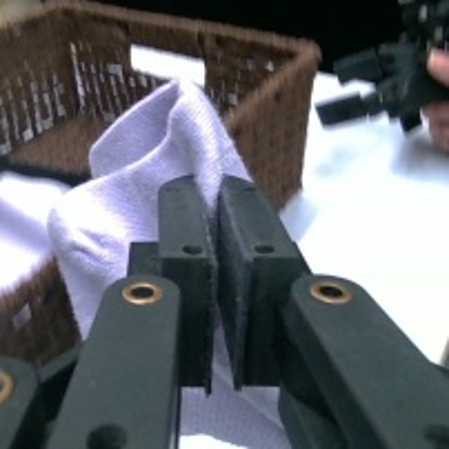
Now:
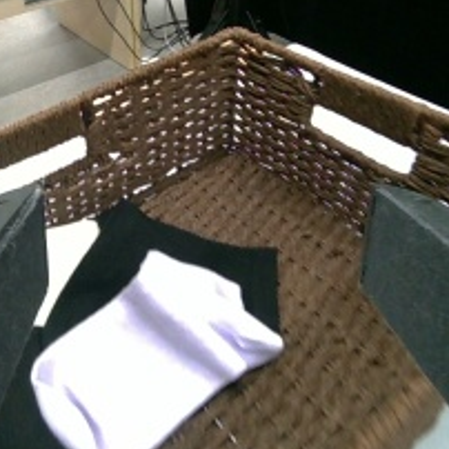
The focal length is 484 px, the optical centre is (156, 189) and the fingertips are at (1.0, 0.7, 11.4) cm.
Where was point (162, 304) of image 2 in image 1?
[15, 208]
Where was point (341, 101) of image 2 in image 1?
[145, 34]
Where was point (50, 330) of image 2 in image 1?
out of view
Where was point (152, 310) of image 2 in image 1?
[7, 215]
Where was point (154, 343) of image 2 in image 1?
[12, 242]
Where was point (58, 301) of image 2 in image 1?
out of view
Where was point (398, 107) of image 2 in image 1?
[183, 27]
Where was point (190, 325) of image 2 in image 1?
[37, 218]
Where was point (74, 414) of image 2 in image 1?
out of view
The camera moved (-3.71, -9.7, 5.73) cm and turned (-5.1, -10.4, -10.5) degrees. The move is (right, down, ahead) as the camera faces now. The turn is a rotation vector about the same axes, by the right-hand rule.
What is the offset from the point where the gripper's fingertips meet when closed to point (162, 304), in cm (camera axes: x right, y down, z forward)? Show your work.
In image 1: (15, 208)
Lens distortion: small
Corrected for the turn = (15, 208) rotated by (5.1, 10.4, 10.5) degrees = (109, 148)
Shift in y = 148 − 304 = -156 px
Pixels from centre = 148 − 189 = -41 px
Depth = (focal length × move down − pixels from centre × move ahead) ÷ shift = (484 × (-9.7) − (-41) × 5.73) ÷ (-156) = (-4694.8 − (-234.93)) ÷ (-156) = -4459.87 ÷ (-156) = 28.6 cm
Right of the camera = (x − centre x) × depth ÷ focal length = (162 − 156) × 28.6 ÷ 484 = 0.4 cm
Down from the camera = (y − centre y) × depth ÷ focal length = (304 − 189) × 28.6 ÷ 484 = 6.8 cm
From the fingertips = (right, down, depth) − fingertips = (0.4, 6.8, 28.6) − (1.0, 0.7, 11.4) = (-0.6, 6.1, 17.2) cm
If I closed now, would that point be between the fingertips? no
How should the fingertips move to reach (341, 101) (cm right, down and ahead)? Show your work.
In image 1: (145, 34)
Lens distortion: small
Corrected for the turn = (145, 34) rotated by (5.1, 10.4, 10.5) degrees = (268, -9)
Shift in y = -9 − 101 = -110 px
Pixels from centre = -9 − 189 = -198 px
Depth = (focal length × move down − pixels from centre × move ahead) ÷ shift = (484 × (-9.7) − (-198) × 5.73) ÷ (-110) = (-4694.8 − (-1134.54)) ÷ (-110) = -3560.26 ÷ (-110) = 32.4 cm
Right of the camera = (x − centre x) × depth ÷ focal length = (341 − 156) × 32.4 ÷ 484 = 12.4 cm
Down from the camera = (y − centre y) × depth ÷ focal length = (101 − 189) × 32.4 ÷ 484 = -5.9 cm
From the fingertips = (right, down, depth) − fingertips = (12.4, -5.9, 32.4) − (1.0, 0.7, 11.4) = (11.4, -6.6, 21.0) cm
If I closed now, would that point be between the fingertips? no
